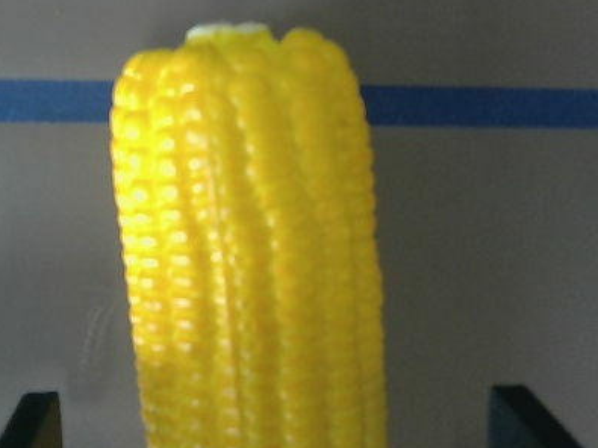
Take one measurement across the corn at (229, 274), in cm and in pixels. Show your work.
Physical size ≈ 4.8 cm
Opposite edges: (127, 282), (377, 264)
Apparent size = √((377 − 127)² + (282 − 264)²) = 251 px
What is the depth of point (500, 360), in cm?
18.2
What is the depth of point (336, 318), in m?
0.13
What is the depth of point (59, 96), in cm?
16.6
